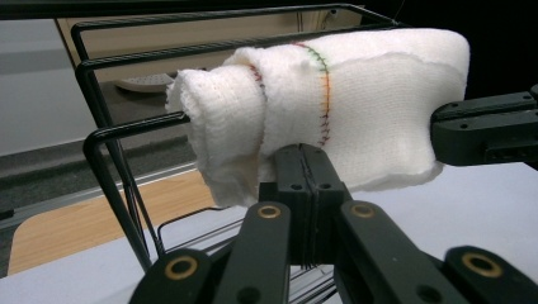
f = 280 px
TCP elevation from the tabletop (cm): 23.6
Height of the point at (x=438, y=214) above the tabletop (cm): 0.0
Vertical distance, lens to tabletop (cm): 30.9
